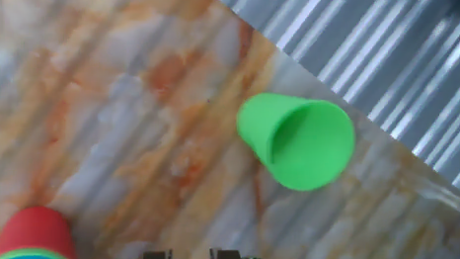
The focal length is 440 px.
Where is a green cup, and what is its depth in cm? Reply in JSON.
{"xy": [295, 129], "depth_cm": 42.3}
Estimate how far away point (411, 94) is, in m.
0.484
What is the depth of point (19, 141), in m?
0.375
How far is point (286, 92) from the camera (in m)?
0.436
